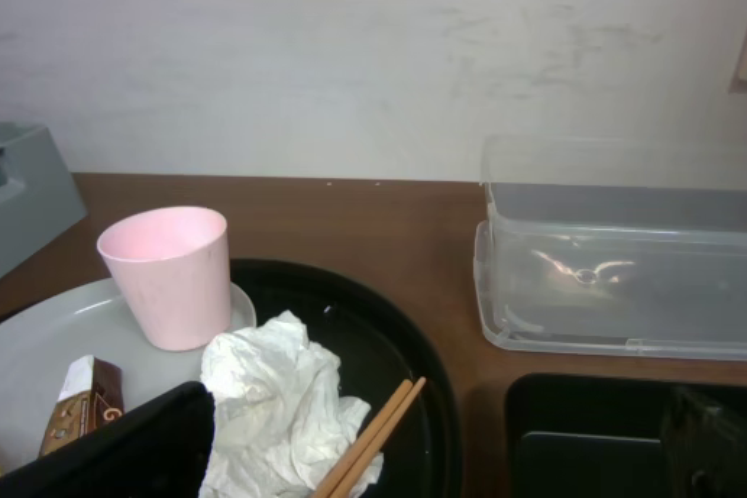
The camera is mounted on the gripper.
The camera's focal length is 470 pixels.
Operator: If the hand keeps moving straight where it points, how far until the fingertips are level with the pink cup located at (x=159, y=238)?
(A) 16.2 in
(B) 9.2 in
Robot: B
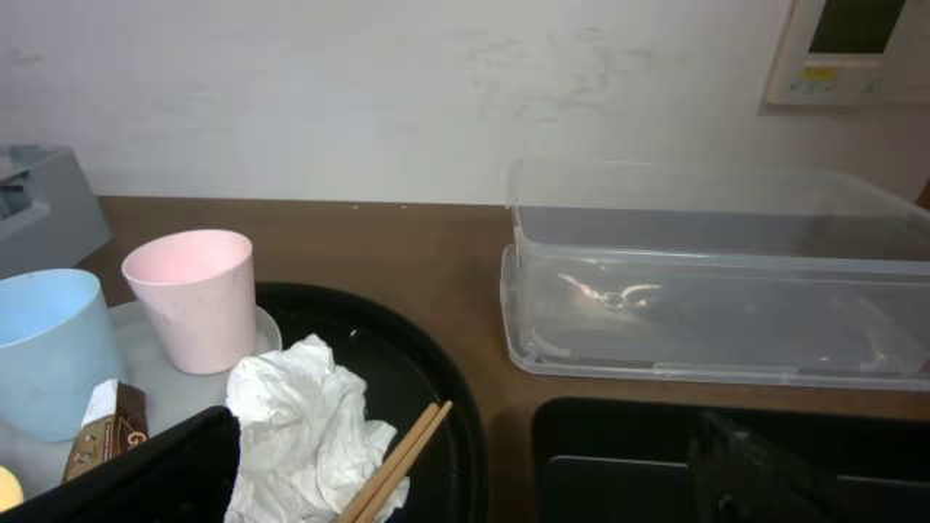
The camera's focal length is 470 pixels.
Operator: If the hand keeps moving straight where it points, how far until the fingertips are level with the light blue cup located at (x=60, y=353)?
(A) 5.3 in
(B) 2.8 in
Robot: A
